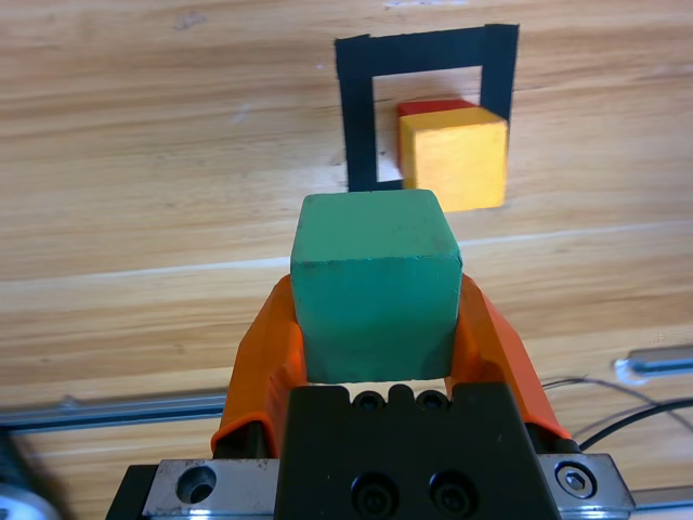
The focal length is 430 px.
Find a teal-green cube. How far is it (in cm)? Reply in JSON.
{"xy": [374, 284], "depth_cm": 10.7}
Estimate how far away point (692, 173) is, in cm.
27.8
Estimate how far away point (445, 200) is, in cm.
19.5
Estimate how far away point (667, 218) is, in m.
0.293
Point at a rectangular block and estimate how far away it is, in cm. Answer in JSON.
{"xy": [455, 163], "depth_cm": 18.7}
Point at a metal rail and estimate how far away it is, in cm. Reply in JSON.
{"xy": [107, 412], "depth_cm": 33.3}
